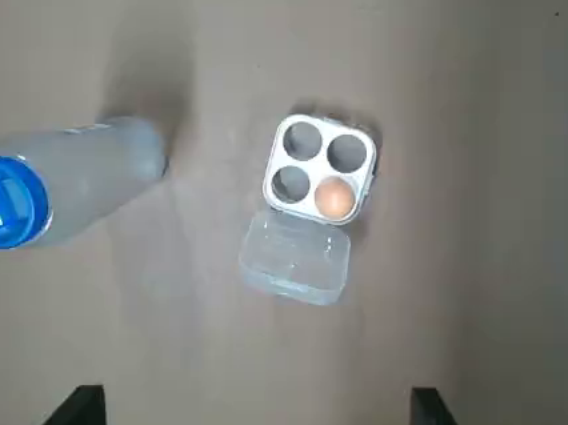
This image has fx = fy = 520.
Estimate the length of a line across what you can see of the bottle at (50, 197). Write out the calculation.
Actual size ≈ 8.6 cm
Edges: (40, 132), (58, 242)
Size in pixels = √((58 − 40)² + (242 − 132)²) = 111 px
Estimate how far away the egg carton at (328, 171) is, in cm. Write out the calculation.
Actual size ≈ 10.7 cm
Edges: (269, 155), (370, 183)
Size in pixels = √((370 − 269)² + (183 − 155)²) = 105 px
Depth = focal length × actual size / size in pixels = 520 × 10.7 / 105 = 53.0 cm
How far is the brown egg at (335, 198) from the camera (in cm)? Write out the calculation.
Actual size ≈ 4.2 cm
Edges: (320, 183), (349, 213)
Size in pixels = √((349 − 320)² + (213 − 183)²) = 42 px
Depth = focal length × actual size / size in pixels = 520 × 4.2 / 42 = 52.0 cm
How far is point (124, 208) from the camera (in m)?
0.59
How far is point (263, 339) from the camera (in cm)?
62.0
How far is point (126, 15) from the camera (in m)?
0.54
